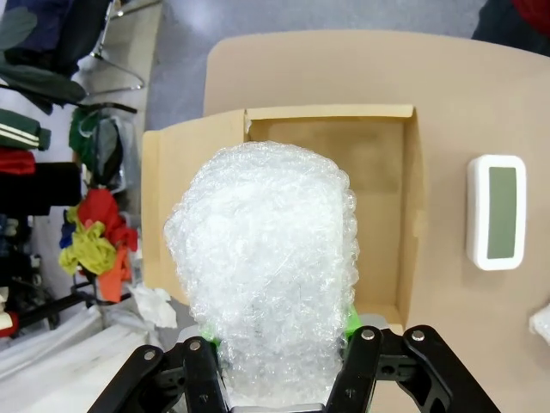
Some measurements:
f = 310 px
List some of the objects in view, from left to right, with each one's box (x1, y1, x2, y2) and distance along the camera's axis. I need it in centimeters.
- red cloth: [0, 148, 35, 175], 80.8 cm
- black chair: [0, 0, 145, 114], 111.4 cm
- white plastic sheet: [0, 307, 102, 380], 104.9 cm
- white plastic sheet: [0, 325, 147, 413], 100.3 cm
- yellow cloth: [59, 207, 117, 275], 131.2 cm
- red cloth: [77, 188, 138, 251], 137.5 cm
- orange cloth: [98, 244, 131, 303], 139.0 cm
- open cardboard box: [142, 105, 425, 326], 37.8 cm
- white digital thermometer: [467, 155, 527, 270], 30.3 cm

